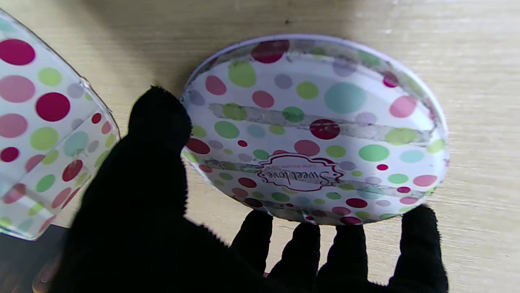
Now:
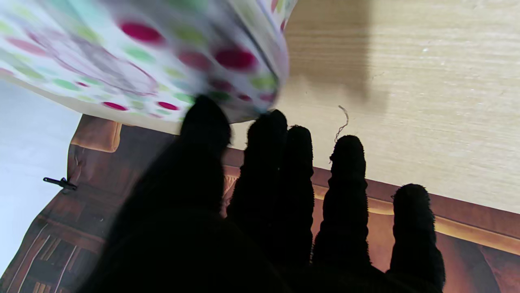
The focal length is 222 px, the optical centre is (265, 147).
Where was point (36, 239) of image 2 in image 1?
out of view
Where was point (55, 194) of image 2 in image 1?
out of view
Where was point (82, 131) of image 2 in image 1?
out of view
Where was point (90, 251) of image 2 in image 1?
out of view
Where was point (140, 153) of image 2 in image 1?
[31, 250]
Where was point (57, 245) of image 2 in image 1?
out of view
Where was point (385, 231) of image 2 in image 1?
out of view
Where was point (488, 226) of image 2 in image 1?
out of view
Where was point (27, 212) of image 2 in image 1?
out of view
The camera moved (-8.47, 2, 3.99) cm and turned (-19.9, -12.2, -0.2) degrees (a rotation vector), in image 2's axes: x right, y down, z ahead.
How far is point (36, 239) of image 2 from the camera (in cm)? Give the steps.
Same point in image 1: out of view, so can't triangulate
Estimated depth ≈ 67.6 cm
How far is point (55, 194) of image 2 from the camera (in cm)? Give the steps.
Same point in image 1: out of view, so can't triangulate
Estimated depth ≈ 73.2 cm
